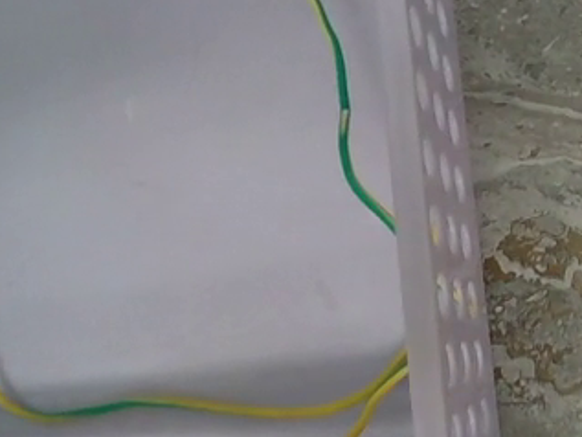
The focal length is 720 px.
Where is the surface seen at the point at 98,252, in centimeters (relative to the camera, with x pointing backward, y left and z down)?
(-26.0, 6.7, 1.2)

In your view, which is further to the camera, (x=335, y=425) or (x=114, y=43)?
(x=114, y=43)

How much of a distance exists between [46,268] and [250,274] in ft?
0.284

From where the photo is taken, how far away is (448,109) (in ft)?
0.579

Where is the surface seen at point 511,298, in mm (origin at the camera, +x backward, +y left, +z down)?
(-191, -61, 22)

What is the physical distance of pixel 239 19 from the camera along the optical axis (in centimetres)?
24.2

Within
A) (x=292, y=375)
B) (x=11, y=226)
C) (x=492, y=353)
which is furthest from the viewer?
(x=11, y=226)

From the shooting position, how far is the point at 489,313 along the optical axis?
0.634 ft

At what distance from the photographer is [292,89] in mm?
229

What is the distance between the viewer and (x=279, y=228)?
226mm

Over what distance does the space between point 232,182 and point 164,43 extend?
5.8 cm

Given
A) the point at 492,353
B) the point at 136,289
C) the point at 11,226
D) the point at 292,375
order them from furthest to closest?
1. the point at 11,226
2. the point at 136,289
3. the point at 292,375
4. the point at 492,353

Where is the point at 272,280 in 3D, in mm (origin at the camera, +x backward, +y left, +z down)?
(-225, 5, 19)

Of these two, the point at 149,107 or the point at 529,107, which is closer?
the point at 529,107

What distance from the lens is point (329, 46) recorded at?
225 millimetres

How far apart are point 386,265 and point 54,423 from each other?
0.453 ft

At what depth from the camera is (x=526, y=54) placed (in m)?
0.199

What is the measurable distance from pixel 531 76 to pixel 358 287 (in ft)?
0.253

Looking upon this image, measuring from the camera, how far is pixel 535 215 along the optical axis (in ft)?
0.627

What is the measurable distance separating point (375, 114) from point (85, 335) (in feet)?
0.422

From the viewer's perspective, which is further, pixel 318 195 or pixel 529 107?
pixel 318 195

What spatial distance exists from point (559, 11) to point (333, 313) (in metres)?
0.107

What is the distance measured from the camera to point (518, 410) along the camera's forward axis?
18.6 cm
